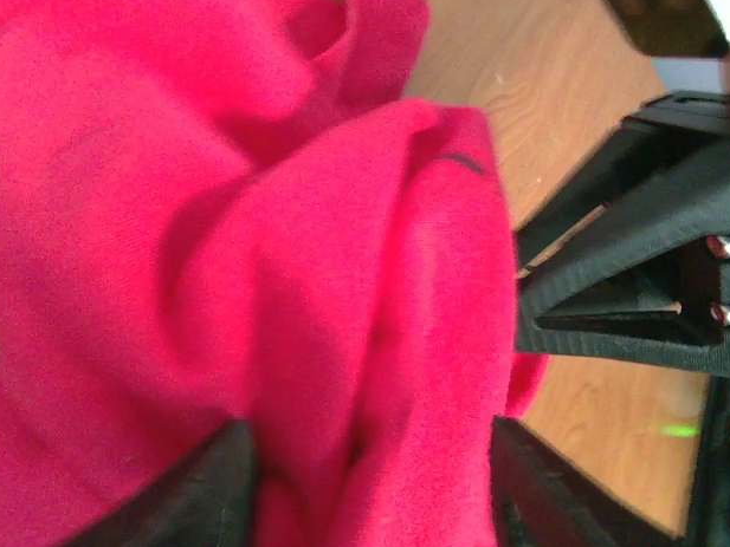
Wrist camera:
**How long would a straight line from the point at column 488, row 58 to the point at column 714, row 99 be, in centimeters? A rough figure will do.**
roughly 16 cm

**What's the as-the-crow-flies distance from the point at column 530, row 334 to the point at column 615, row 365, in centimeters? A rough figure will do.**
roughly 22 cm

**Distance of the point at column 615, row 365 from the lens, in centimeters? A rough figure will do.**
roughly 31 cm

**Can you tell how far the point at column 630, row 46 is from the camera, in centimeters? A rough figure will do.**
roughly 43 cm

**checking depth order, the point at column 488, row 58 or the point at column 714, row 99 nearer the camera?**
the point at column 714, row 99

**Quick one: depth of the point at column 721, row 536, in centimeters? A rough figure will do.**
roughly 33 cm

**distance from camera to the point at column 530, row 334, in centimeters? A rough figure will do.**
roughly 13 cm

